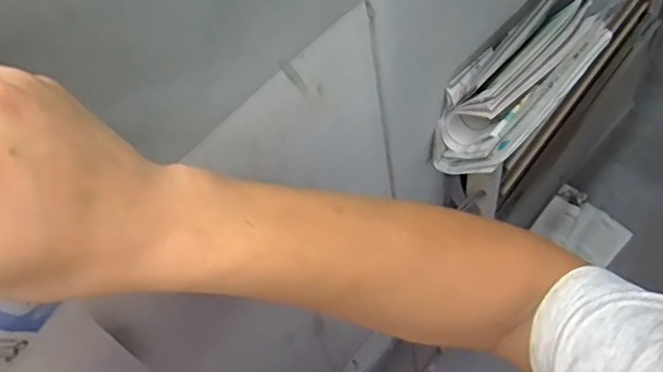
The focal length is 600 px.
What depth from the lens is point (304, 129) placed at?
0.530m

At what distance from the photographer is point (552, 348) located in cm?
32.3

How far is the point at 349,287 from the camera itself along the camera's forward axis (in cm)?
30.5

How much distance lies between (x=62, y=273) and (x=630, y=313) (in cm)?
26.9

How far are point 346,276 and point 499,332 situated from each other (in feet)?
0.393

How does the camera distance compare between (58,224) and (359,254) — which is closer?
(58,224)

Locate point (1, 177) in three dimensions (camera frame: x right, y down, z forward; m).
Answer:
(-0.111, -0.003, 0.211)

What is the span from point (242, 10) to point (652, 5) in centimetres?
110.8

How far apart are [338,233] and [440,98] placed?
1.593 ft

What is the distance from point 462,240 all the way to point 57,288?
20.4 centimetres

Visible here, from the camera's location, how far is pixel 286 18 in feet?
1.442

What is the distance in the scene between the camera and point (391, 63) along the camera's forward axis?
58.7 centimetres

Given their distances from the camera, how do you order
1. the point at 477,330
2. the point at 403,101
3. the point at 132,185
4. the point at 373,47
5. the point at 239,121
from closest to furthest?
the point at 132,185 < the point at 477,330 < the point at 239,121 < the point at 373,47 < the point at 403,101

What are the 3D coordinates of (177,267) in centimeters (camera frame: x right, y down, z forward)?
(-6.4, 3.4, 25.9)

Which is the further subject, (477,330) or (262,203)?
(477,330)

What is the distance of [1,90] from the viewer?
0.729ft

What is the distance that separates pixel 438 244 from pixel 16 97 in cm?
21.0

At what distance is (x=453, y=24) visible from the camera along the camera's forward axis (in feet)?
2.607

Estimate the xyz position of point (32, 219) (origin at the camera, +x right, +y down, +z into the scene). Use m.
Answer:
(-0.104, 0.011, 0.218)

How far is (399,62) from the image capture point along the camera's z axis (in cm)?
60.4

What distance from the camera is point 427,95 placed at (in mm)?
717

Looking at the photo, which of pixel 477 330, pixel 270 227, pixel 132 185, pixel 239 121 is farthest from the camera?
pixel 239 121

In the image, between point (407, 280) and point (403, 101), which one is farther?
point (403, 101)
